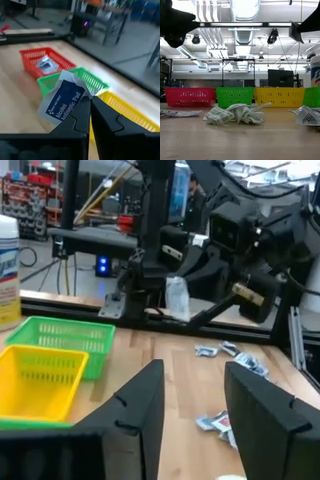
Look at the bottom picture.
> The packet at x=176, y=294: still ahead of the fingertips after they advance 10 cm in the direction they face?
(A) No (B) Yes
B
